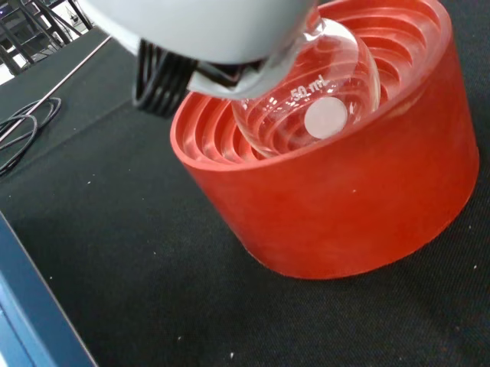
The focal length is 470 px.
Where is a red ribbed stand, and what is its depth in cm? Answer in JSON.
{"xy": [360, 191], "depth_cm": 12.4}
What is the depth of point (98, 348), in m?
0.172
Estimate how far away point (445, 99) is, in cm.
12.5
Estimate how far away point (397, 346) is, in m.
0.122
